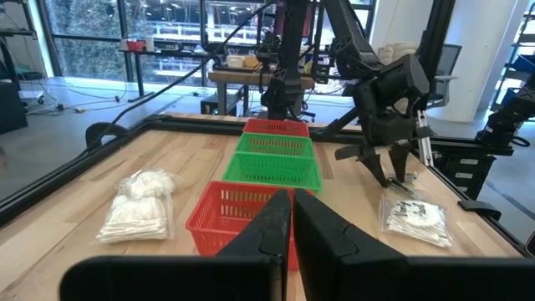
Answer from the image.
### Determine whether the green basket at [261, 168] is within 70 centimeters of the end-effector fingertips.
Yes

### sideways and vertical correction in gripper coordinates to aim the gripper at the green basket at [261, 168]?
2.7 centimeters left, 14.6 centimeters down

